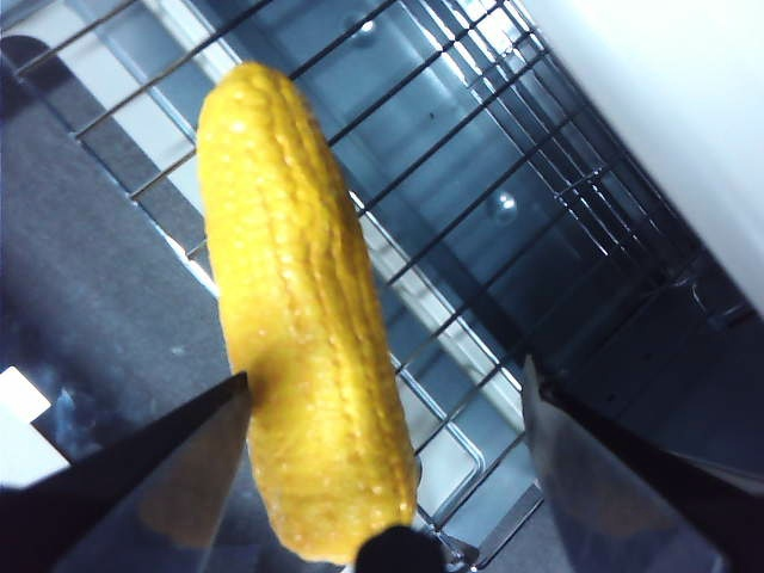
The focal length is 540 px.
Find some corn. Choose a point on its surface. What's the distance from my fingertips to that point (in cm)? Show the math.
Where the fingertips would meet: at (390, 388), depth ≈ 13.4 cm
Corn: at (303, 359), depth ≈ 11.7 cm
Forward = object depth − fingertip depth = 11.7 − 13.4 = -1.7 cm
Right of the fingertips ≈ -1.9 cm
Down from the fingertips ≈ -1.0 cm
Total distance = √(forward² + right² + down²) = √((-1.7)² + (-1.9)² + (-1.0)²) = 2.7 cm
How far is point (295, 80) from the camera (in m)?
0.252
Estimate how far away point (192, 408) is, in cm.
9.3
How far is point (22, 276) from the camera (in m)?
0.214
